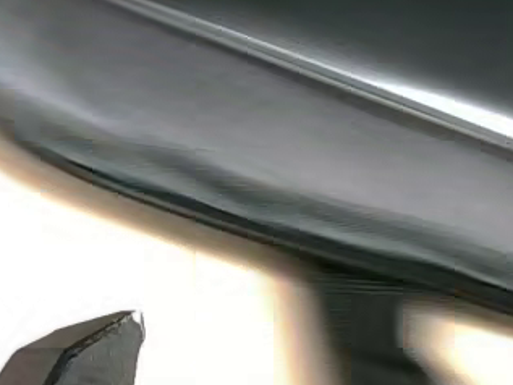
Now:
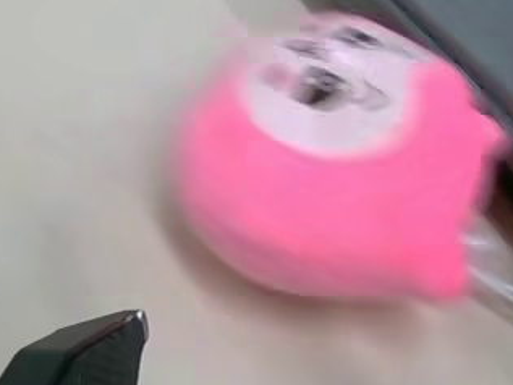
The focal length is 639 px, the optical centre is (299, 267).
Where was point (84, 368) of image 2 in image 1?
on the gripper
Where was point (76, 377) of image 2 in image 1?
on the gripper
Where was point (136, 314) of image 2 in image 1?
on the gripper
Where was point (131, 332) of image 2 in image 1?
on the gripper
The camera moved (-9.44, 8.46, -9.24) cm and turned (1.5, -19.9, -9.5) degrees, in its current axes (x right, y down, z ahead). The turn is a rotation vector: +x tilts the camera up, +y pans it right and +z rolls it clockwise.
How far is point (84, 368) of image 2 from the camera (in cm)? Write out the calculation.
Match in image 1: it moves with the camera, so can't triangulate
Depth ≈ 7.7 cm
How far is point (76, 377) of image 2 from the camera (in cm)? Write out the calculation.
Match in image 1: it moves with the camera, so can't triangulate
Depth ≈ 7.4 cm
